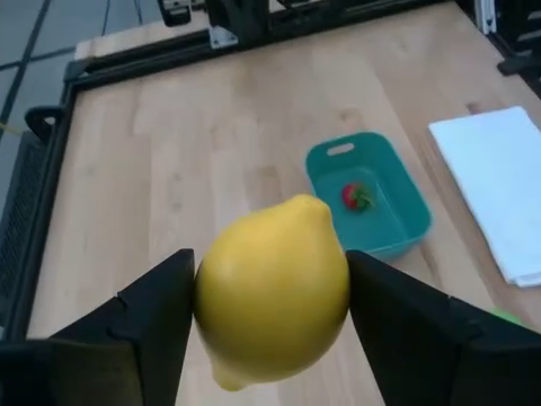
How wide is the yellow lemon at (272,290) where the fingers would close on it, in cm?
4.1 centimetres
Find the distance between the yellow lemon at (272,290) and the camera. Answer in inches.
3.3 inches
